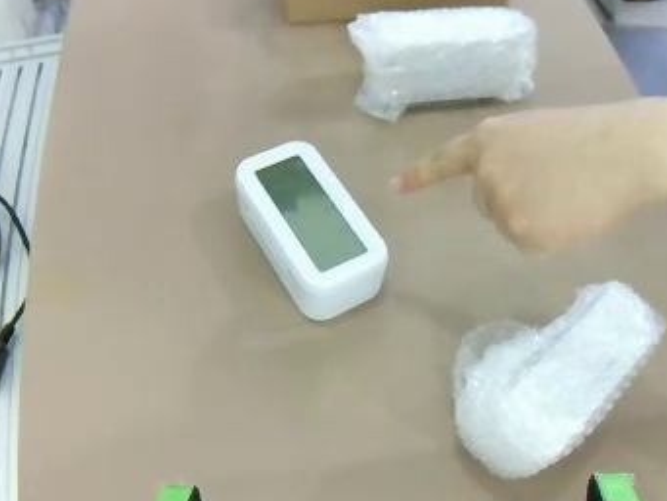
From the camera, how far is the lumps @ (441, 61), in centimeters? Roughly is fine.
62 cm

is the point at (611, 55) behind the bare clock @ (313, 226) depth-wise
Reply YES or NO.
YES

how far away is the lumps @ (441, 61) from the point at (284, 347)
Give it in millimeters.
291 mm

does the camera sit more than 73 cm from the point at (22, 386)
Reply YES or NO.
NO

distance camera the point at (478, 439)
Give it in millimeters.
422 mm

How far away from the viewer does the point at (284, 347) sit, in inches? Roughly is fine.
20 in

